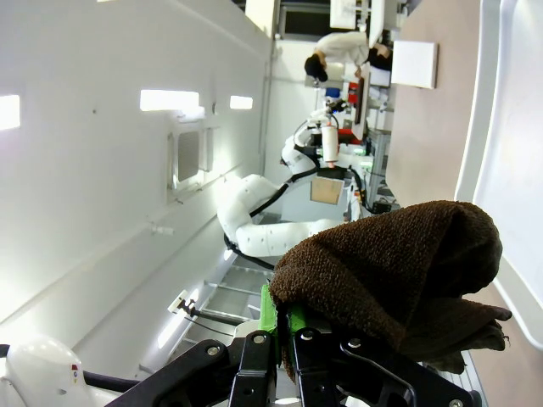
nearer the camera, the bunched dark brown cloth near (400, 264) or pixel (86, 149) ... bunched dark brown cloth near (400, 264)
depth to pixel (179, 352) (cm) ... 319
pixel (153, 41) z-depth (cm) ... 225
pixel (167, 214) z distance from camera (cm) ... 295
